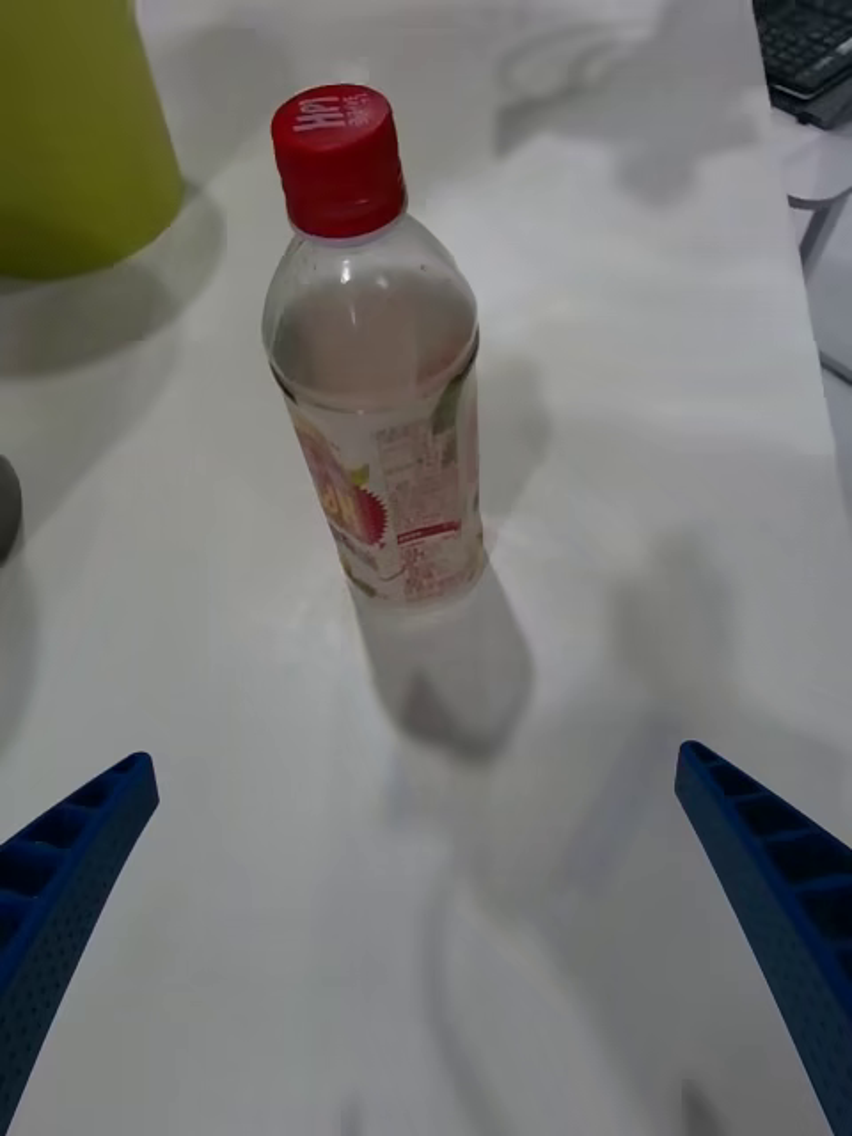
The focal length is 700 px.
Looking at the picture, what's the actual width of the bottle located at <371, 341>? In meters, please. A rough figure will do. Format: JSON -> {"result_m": 0.06}
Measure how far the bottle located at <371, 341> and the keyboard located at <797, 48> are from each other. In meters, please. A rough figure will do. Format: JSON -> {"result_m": 0.94}
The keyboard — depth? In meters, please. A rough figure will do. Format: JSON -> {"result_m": 0.81}
